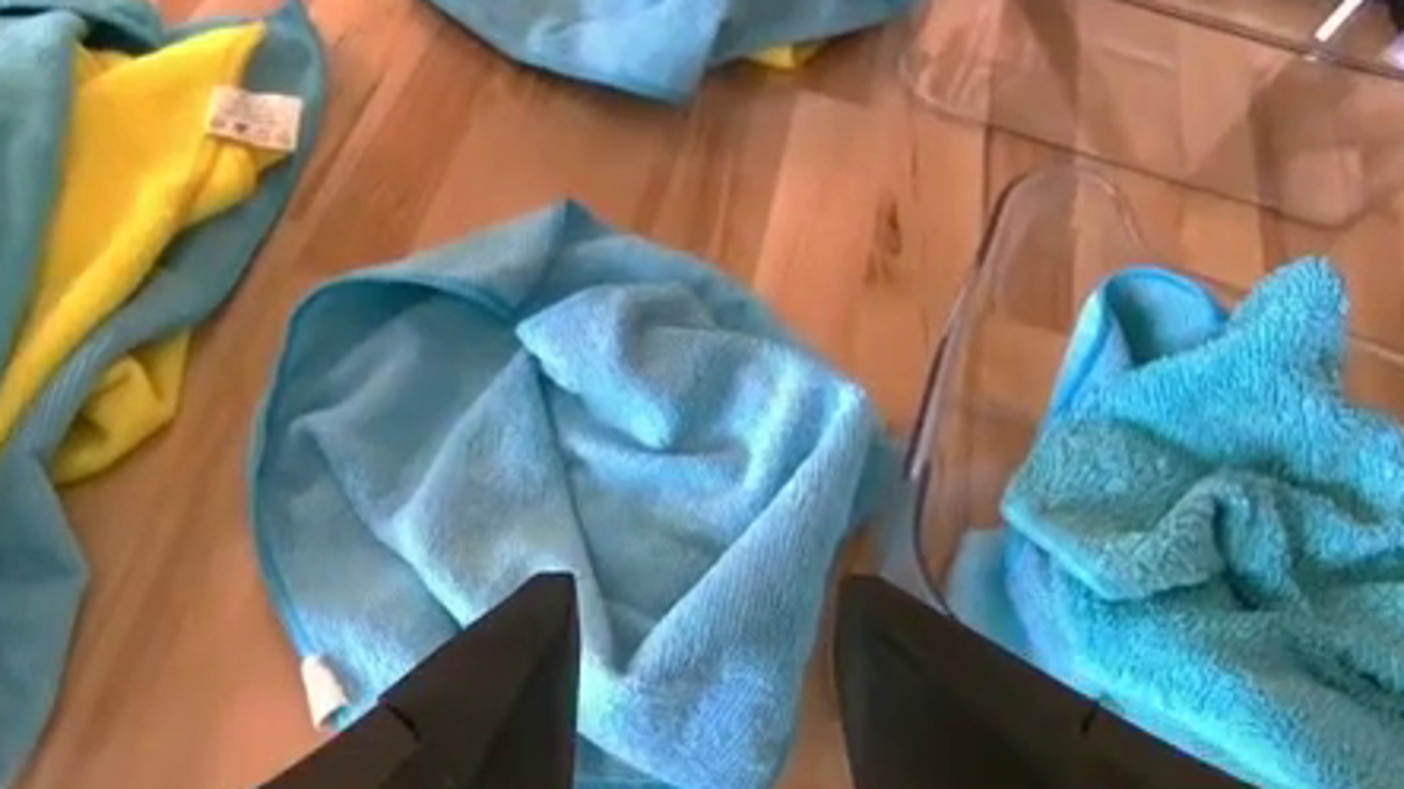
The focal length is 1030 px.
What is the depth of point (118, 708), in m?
0.299
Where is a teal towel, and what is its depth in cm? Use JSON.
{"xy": [1367, 660], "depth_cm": 28.0}
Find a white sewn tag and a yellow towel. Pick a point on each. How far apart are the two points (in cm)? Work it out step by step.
White sewn tag: pixel (255, 118), depth ≈ 37.4 cm
Yellow towel: pixel (150, 172), depth ≈ 35.4 cm
Difference in the image plane ≈ 3.8 cm
Depth difference = 37.4 - 35.4 = 2.0 cm
Distance = √(difference in the image plane² + depth difference²) = √(3.8² + 2.0²) = 4.3 cm
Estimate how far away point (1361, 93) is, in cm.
52.2
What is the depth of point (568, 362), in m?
0.332
